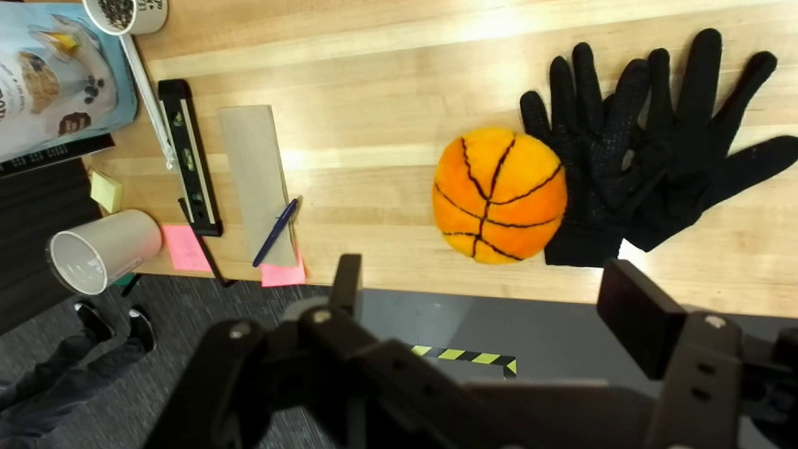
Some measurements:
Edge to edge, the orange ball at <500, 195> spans 4.9 inches.
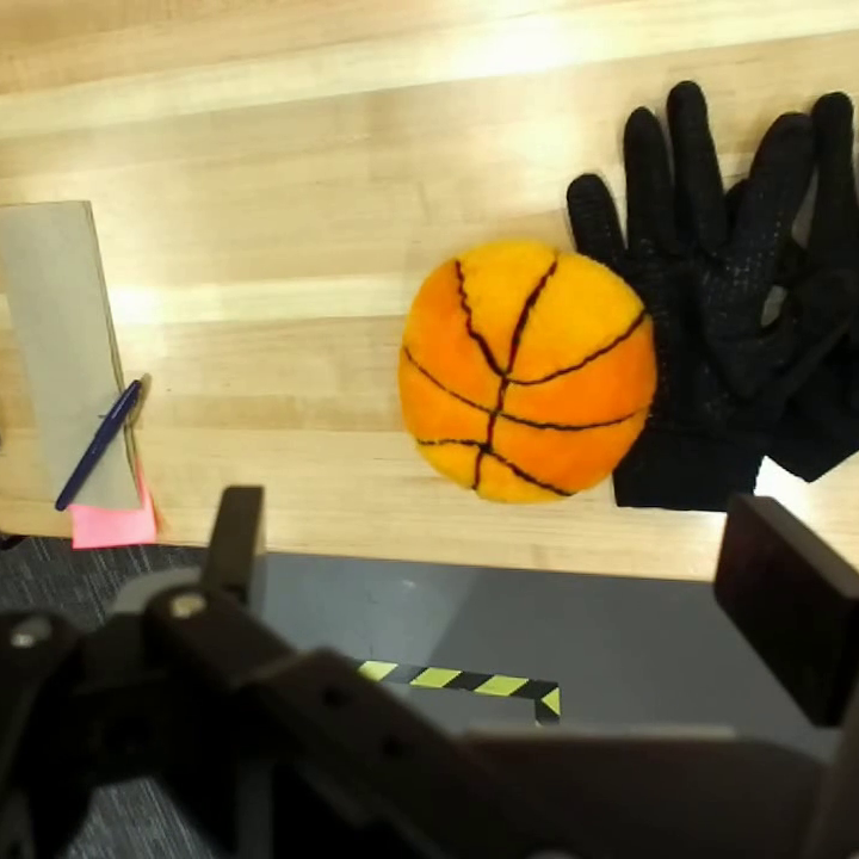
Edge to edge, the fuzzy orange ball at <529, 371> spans 5.0 inches.
